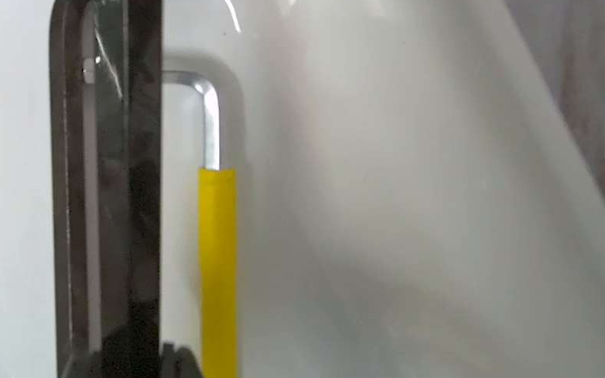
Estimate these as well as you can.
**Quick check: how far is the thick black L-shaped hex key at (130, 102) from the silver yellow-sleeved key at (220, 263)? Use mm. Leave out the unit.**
63

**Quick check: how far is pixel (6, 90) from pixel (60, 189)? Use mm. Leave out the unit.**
26

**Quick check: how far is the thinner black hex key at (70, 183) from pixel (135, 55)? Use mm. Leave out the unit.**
55

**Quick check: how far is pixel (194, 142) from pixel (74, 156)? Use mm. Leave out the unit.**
30

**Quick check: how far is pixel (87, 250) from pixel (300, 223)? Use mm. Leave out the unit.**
54

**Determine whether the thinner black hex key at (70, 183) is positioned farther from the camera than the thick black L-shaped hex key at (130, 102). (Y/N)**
Y.

